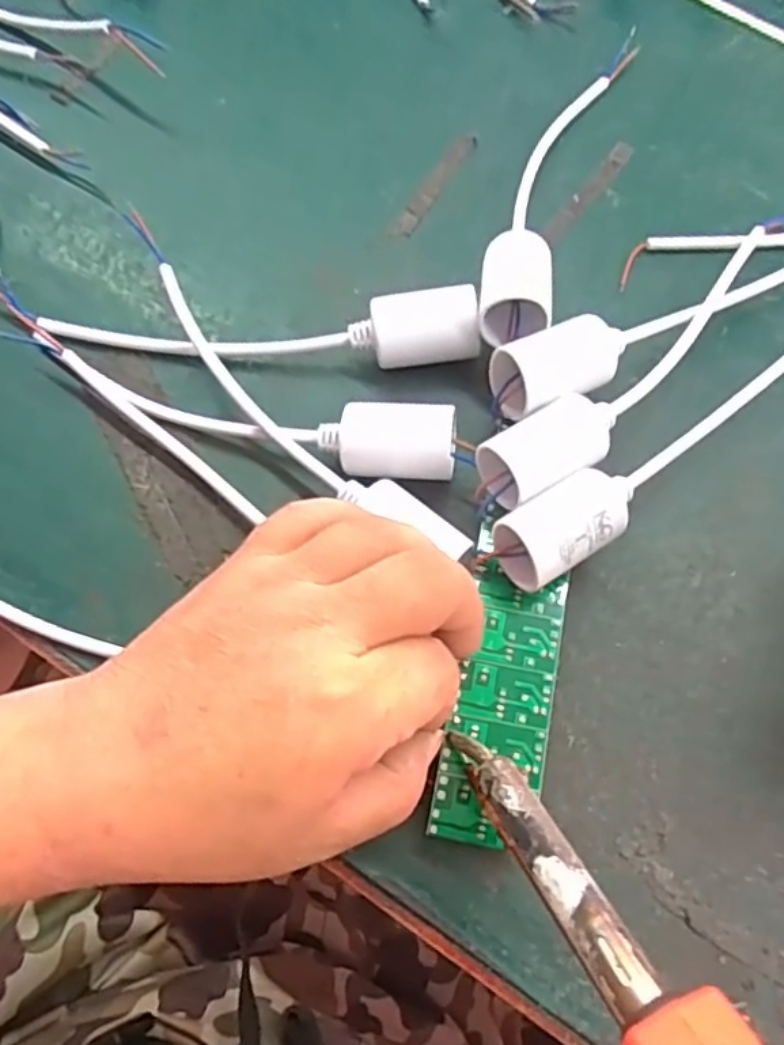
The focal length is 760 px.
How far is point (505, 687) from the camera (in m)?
0.265
